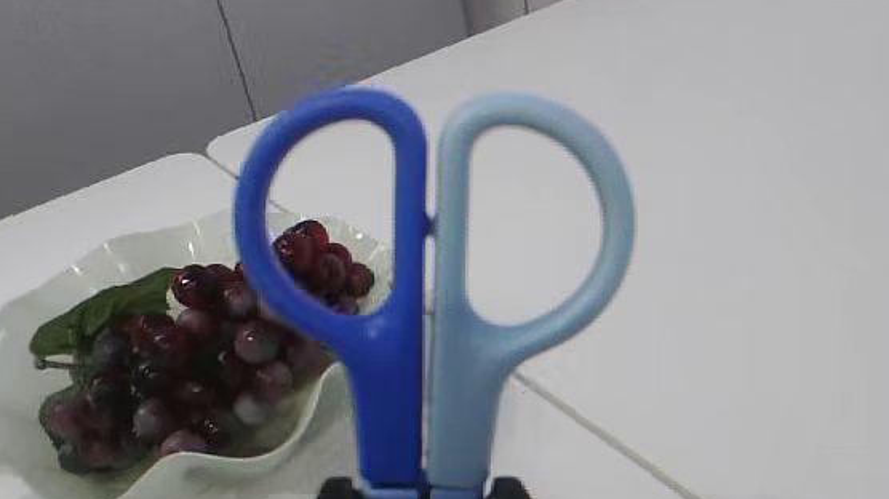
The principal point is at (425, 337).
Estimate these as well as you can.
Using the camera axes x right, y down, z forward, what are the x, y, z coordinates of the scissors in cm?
0.0, 2.2, 10.8
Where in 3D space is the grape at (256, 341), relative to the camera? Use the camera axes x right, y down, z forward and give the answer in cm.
-7.0, 0.2, 32.7
